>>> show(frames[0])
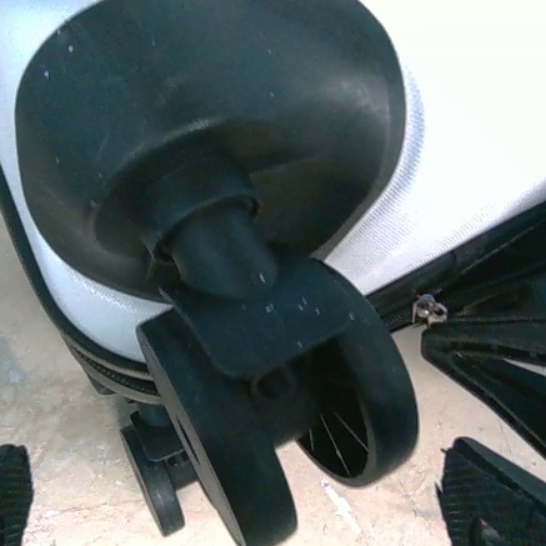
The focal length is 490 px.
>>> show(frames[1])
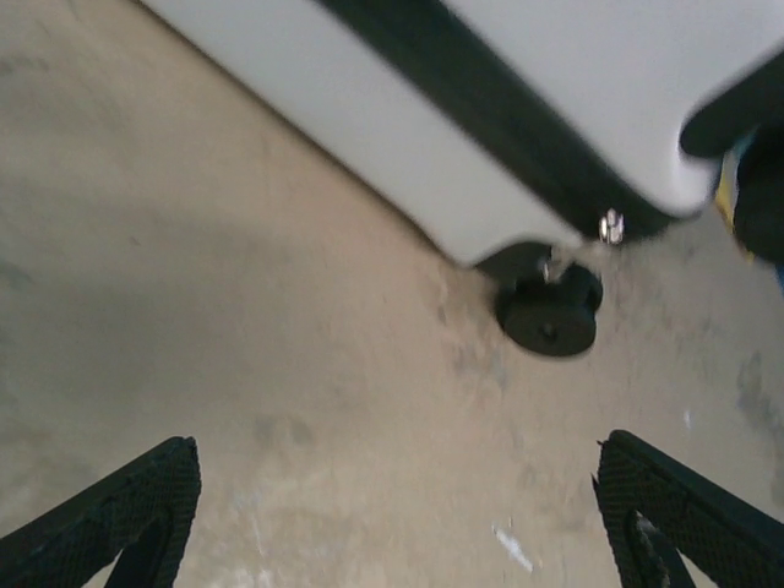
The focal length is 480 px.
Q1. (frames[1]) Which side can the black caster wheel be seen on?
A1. Right

